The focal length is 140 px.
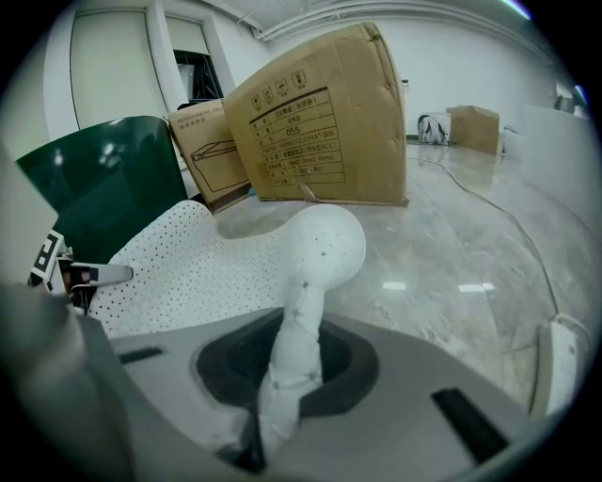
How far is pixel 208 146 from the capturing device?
0.54m

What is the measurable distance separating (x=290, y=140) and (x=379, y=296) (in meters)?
0.43

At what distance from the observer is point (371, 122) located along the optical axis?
22.8 cm

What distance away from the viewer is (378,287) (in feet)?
0.60

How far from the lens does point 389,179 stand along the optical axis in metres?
0.29

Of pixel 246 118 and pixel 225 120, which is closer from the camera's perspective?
pixel 246 118

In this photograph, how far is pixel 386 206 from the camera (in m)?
0.34

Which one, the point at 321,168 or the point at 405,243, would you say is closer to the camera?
the point at 405,243

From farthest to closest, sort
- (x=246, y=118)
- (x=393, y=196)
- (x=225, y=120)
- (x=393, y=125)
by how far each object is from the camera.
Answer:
(x=225, y=120) > (x=246, y=118) > (x=393, y=196) > (x=393, y=125)

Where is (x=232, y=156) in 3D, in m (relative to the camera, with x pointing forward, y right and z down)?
(0.641, -0.317, -0.441)

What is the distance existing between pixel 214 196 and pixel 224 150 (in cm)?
24.2

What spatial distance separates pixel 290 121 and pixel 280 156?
114mm

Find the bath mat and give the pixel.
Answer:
[311, 311]

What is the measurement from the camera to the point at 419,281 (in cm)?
16.4

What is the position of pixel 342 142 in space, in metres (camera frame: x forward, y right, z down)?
(0.292, 0.118, -0.238)

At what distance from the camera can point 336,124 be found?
0.883 ft

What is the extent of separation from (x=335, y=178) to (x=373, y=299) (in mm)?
326

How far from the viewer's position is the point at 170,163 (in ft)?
1.40
